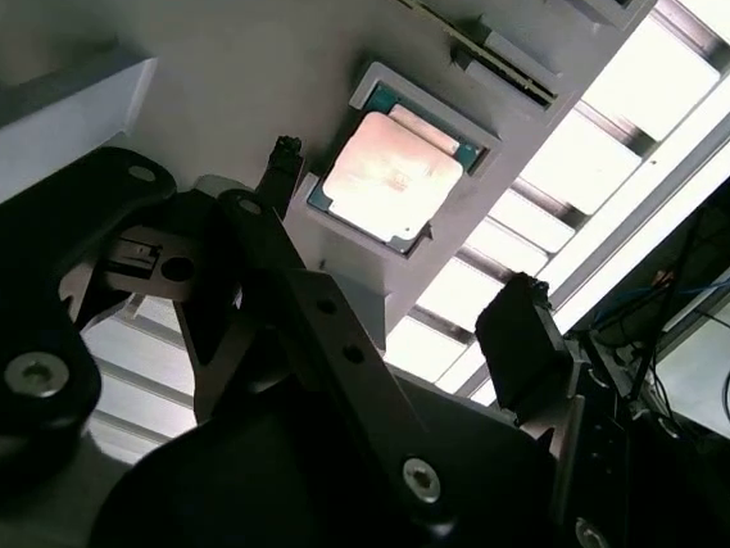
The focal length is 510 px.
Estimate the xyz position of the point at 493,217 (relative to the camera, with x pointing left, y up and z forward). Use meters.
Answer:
(-0.057, 0.025, 0.226)

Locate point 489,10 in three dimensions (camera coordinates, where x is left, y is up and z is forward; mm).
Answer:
(-43, 91, 173)

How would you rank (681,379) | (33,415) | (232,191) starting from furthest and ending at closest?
1. (681,379)
2. (232,191)
3. (33,415)

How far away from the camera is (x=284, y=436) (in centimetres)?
7.0

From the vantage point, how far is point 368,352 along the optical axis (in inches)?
3.17

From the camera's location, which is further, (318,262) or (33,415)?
(318,262)

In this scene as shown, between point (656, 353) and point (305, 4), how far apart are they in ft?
4.187

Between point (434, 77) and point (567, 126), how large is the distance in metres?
0.059

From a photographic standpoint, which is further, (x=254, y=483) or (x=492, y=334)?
(x=492, y=334)

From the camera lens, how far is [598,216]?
0.224 m

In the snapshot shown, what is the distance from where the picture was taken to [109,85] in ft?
0.525

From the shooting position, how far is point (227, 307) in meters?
0.103

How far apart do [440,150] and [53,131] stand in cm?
12.4

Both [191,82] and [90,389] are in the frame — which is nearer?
[90,389]

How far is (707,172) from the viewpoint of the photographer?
0.696ft

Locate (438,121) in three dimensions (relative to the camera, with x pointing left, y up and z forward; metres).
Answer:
(-0.027, 0.056, 0.185)

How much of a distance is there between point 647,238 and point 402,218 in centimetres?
11.7

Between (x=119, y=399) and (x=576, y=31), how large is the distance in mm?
288

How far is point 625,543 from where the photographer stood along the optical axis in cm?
6.9

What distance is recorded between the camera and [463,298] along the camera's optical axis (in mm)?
249

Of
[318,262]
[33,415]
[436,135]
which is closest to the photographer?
[33,415]

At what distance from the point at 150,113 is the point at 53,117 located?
0.212 ft

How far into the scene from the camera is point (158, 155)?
0.668ft
